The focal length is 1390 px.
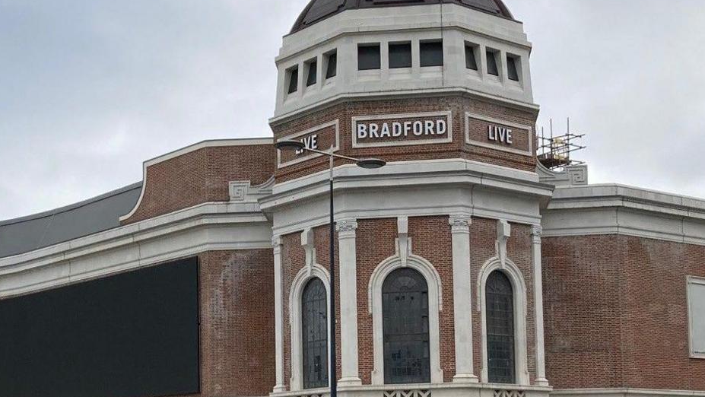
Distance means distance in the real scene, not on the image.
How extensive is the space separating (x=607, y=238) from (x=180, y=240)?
53.0 ft

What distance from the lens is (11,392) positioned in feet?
205

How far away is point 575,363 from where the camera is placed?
50.9 meters

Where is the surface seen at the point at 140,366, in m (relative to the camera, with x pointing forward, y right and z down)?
(55.35, -8.50, 6.71)

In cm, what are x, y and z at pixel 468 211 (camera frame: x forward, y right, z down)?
(4656, 386, 42)

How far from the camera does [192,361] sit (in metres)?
52.6

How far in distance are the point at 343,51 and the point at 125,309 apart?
1548 cm

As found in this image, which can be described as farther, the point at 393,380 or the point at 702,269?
the point at 702,269

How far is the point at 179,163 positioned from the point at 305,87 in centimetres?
734

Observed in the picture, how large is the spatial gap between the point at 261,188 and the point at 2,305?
18.3 metres

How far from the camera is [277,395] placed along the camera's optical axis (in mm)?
48711

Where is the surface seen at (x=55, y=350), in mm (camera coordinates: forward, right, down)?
(60411, -12993, 6669)

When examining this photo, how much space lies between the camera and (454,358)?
1798 inches

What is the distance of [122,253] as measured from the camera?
5698 centimetres

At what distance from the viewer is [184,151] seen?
5454 centimetres

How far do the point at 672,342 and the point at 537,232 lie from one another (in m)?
8.06

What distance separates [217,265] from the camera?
52281mm

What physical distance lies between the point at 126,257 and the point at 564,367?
60.1 ft

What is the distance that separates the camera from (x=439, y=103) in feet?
155
